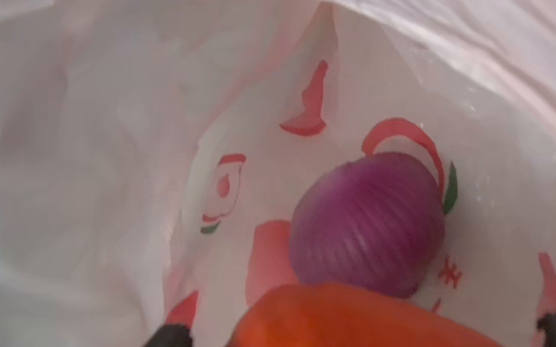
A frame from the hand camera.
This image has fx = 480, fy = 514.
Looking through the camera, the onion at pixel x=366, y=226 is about 20.4 centimeters away.
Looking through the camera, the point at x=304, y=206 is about 23.1 centimeters away.
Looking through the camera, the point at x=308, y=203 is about 22.9 centimeters away.
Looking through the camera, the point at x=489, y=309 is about 21.4 centimeters away.
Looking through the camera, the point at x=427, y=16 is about 7.2 centimeters away.
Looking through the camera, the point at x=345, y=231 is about 20.8 centimeters away.
